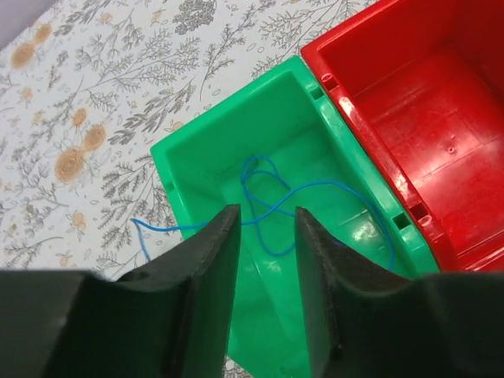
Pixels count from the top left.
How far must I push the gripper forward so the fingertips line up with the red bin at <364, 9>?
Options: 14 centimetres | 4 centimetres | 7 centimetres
14 centimetres
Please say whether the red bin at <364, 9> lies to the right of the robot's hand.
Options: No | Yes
Yes
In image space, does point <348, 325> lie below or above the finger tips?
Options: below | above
below
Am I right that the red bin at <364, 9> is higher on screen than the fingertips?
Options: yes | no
yes
